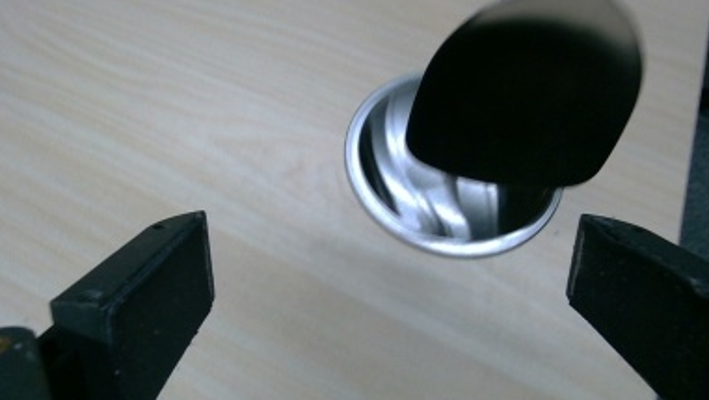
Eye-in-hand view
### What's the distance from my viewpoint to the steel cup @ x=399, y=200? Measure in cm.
26cm

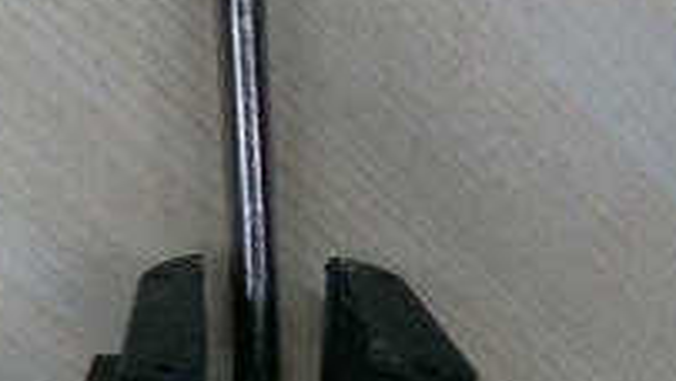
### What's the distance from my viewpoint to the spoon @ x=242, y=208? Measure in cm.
9cm

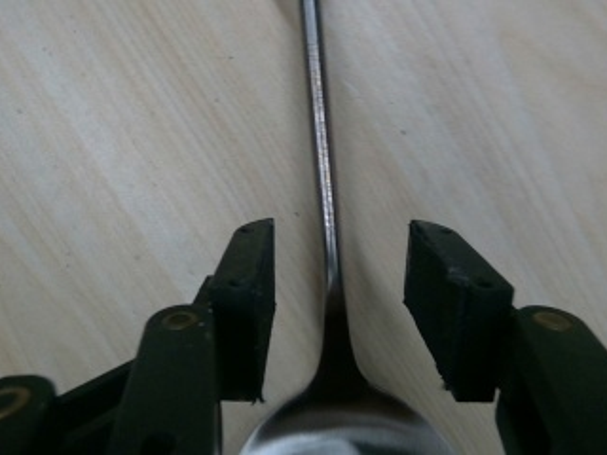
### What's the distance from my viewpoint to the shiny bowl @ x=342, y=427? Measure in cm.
12cm

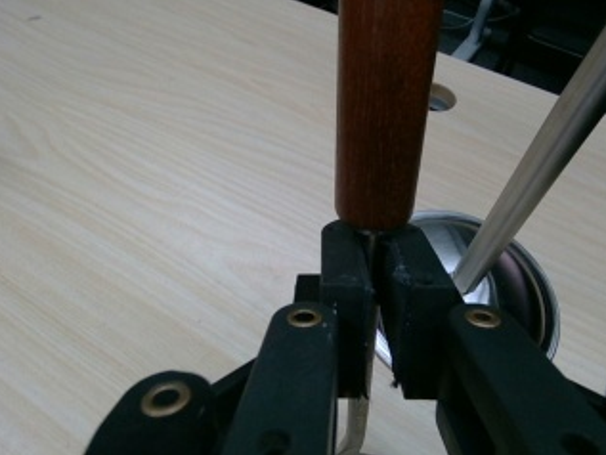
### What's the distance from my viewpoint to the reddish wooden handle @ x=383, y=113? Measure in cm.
8cm

